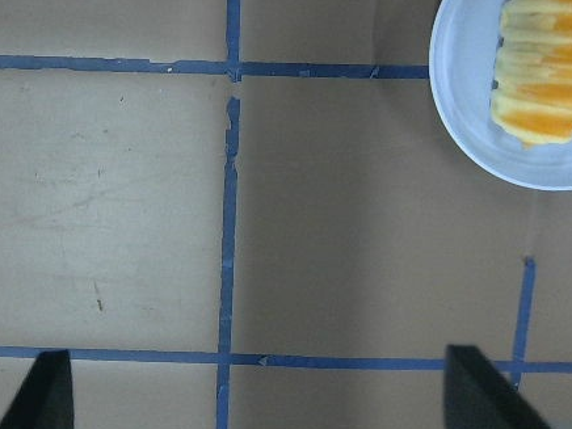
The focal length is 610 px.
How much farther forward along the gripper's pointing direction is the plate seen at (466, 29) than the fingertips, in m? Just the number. 0.292
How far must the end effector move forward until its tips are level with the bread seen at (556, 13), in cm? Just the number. 25.1
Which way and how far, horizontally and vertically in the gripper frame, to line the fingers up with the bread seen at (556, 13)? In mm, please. right by 214; up by 115
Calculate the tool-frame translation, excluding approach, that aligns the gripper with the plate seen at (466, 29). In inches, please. right by 6.8; up by 4.2
